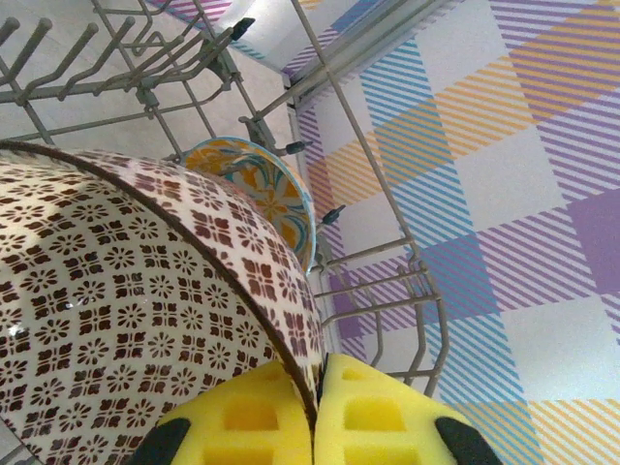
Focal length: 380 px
The point at 553,199 appears at a camera distance of 366 millimeters.
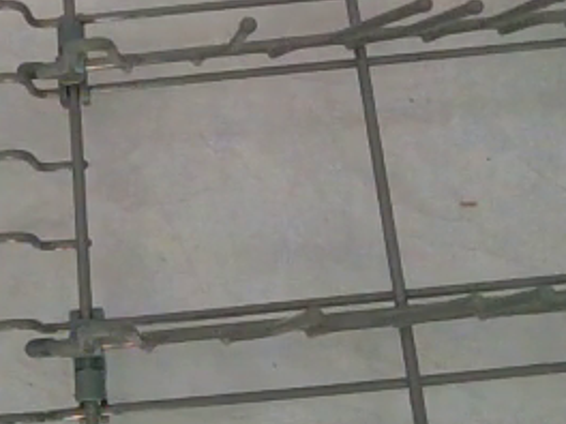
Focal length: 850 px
The point at 181,112 appears at a camera distance of 348 millimeters.
